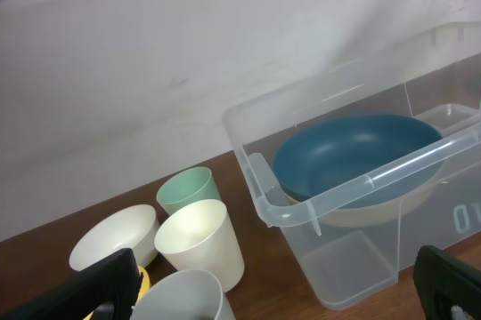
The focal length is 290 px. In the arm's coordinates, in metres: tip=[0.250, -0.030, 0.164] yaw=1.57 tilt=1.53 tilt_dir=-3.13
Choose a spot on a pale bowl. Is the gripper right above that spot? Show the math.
Pale bowl: at (385, 209)
Where the gripper would land: below the image
Offset right in the image ≈ 0.058 m
Offset up in the image ≈ 0.104 m
Image right, in the arm's axes = (cos(yaw), sin(yaw)) = (cos(1.57), sin(1.57)) = (0.001, 1.000)
Image up, in the arm's axes = (-sin(yaw), cos(yaw)) = (-1.000, 0.001)
Move = offset right × image right + offset up × image up = 0.058 × (0.001, 1.000) + 0.104 × (-1.000, 0.001) = (-0.104, 0.058) m
Goal = tip + move = (0.250, -0.030) + (-0.104, 0.058) = (0.146, 0.028) m
Length of the move = √((-0.104)² + 0.058²) = 0.119 m
Lined up (within 0.02 m)? 0.119 ≥ 0.02, so no
